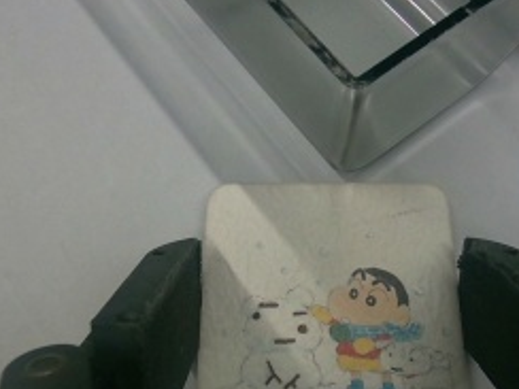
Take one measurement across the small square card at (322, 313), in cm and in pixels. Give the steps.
Physical size: about 4.9 cm
Opposite edges: (203, 313), (458, 313)
Size in pixels = 458 - 203 = 255 px
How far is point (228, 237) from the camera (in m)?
0.107
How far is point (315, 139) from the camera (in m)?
0.111
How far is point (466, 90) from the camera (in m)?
0.119
